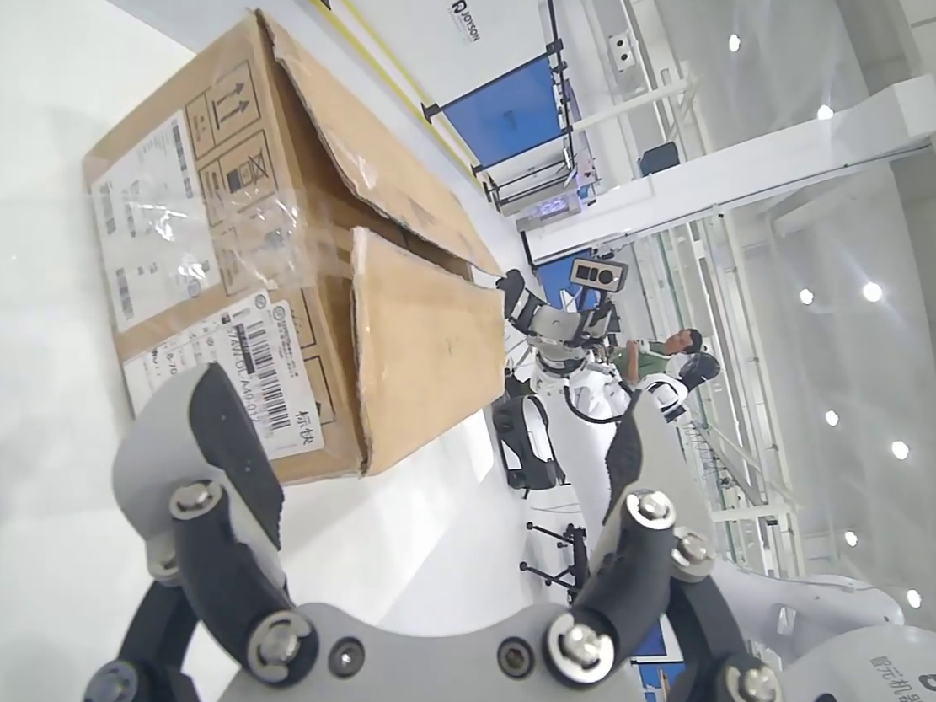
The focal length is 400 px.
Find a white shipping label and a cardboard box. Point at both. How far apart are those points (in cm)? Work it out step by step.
White shipping label: pixel (159, 261), depth ≈ 22.4 cm
Cardboard box: pixel (275, 239), depth ≈ 19.1 cm
Difference in the image plane ≈ 8.1 cm
Depth difference = 22.4 - 19.1 = 3.3 cm
Straight-line distance = √(difference in the image plane² + depth difference²) = √(8.1² + 3.3²) = 8.7 cm
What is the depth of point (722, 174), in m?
5.404
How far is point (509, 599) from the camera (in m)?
2.504
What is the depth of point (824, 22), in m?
4.752
